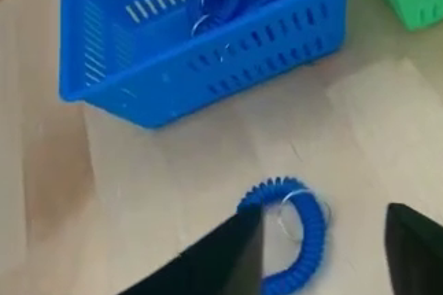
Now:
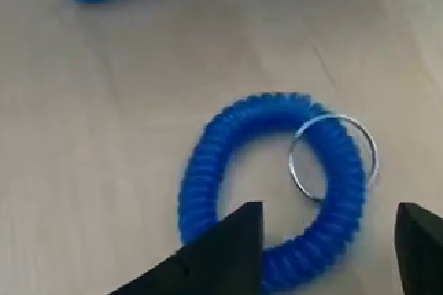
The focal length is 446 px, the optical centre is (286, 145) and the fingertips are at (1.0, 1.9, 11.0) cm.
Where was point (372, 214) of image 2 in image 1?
[330, 249]
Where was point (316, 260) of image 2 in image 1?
[298, 279]
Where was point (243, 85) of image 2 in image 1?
[250, 173]
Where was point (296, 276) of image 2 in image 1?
[285, 291]
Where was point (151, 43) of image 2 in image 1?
[195, 150]
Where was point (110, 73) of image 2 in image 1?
[173, 173]
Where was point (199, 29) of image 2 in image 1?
[222, 136]
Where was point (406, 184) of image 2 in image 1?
[350, 227]
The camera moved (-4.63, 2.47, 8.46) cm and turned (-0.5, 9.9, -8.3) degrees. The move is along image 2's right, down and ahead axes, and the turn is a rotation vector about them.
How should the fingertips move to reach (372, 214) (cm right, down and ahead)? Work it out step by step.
Match in image 1: (330, 249)
Lens distortion: small
Corrected for the turn = (330, 249) rotated by (0.5, -9.9, 8.3) degrees = (238, 245)
Disparity in x = 238 - 372 = -134 px
Pixels from centre = 238 - 286 = -48 px
Depth = (focal length × move right - pixels from centre × move ahead) / disparity = (446 × (-4.63) - (-48) × 8.46) / (-134) = (-2064.98 - (-406.08)) / (-134) = -1658.9 / (-134) = 12.4 cm
Right of the camera = (x - centre x) × depth / focal length = (372 - 286) × 12.4 / 446 = 2.4 cm
Down from the camera = (y - centre y) × depth / focal length = (214 - 145) × 12.4 / 446 = 1.9 cm
Offset = (right, down, depth) - fingertips = (2.4, 1.9, 12.4) - (1.0, 1.9, 11.0) = (1.4, 0.0, 1.4) cm
Between the fingers? maybe
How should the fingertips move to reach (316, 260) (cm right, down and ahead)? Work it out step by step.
Match in image 1: (298, 279)
Lens distortion: small
Corrected for the turn = (298, 279) rotated by (0.5, -9.9, 8.3) degrees = (201, 271)
Disparity in x = 201 - 316 = -115 px
Pixels from centre = 201 - 286 = -85 px
Depth = (focal length × move right - pixels from centre × move ahead) / disparity = (446 × (-4.63) - (-85) × 8.46) / (-115) = (-2064.98 - (-719.1)) / (-115) = -1345.88 / (-115) = 11.7 cm
Right of the camera = (x - centre x) × depth / focal length = (316 - 286) × 11.7 / 446 = 0.8 cm
Down from the camera = (y - centre y) × depth / focal length = (260 - 145) × 11.7 / 446 = 3.0 cm
Offset = (right, down, depth) - fingertips = (0.8, 3.0, 11.7) - (1.0, 1.9, 11.0) = (-0.2, 1.1, 0.7) cm
Between the fingers? maybe
